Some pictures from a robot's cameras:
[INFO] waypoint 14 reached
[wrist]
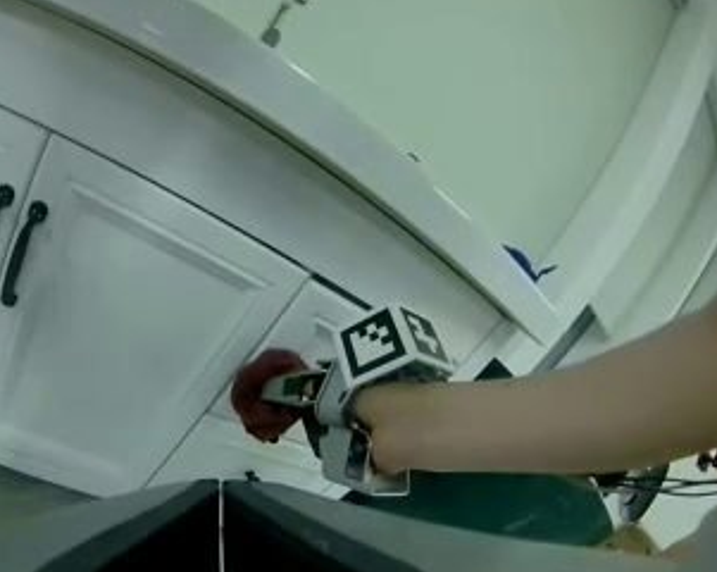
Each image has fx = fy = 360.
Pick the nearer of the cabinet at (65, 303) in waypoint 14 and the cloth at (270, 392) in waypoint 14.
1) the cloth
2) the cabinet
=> 2) the cabinet
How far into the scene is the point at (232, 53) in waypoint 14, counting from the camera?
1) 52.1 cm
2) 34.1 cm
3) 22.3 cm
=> 3) 22.3 cm
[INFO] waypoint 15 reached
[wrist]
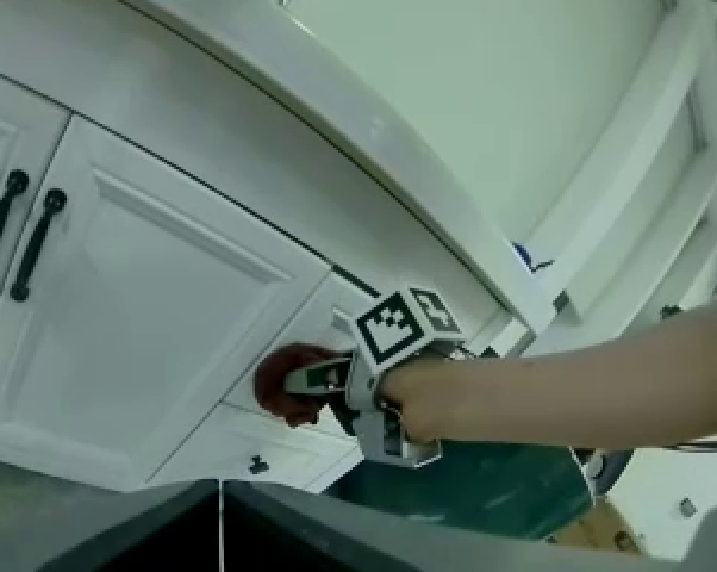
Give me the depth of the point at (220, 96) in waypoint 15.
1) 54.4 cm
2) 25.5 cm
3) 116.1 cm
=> 2) 25.5 cm
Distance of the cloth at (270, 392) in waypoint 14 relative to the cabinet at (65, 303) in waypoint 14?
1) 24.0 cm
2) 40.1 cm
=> 1) 24.0 cm
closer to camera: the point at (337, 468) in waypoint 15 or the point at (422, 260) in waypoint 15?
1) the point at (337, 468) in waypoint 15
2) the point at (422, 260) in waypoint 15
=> 2) the point at (422, 260) in waypoint 15
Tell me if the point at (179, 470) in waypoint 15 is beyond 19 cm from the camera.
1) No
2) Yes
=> 2) Yes
